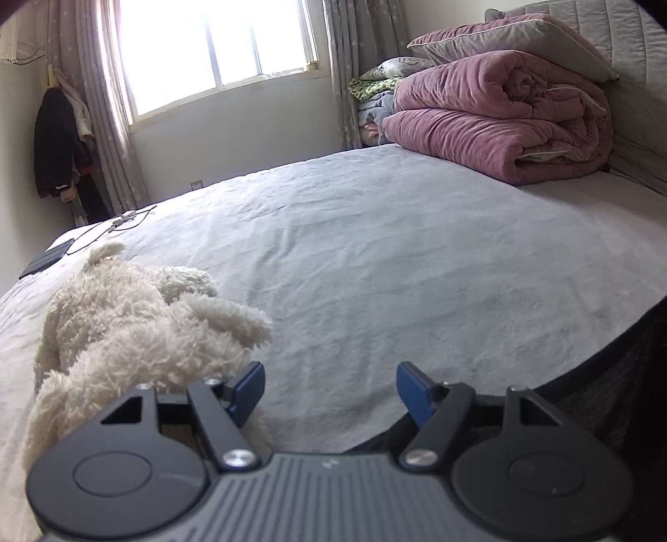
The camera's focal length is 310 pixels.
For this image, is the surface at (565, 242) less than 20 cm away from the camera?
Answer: No.
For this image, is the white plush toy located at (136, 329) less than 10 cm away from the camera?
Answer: No.
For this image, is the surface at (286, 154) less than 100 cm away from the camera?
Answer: No.
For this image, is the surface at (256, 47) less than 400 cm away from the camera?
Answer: Yes.
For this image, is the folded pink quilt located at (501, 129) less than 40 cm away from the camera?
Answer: No.
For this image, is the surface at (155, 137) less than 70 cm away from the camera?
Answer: No.
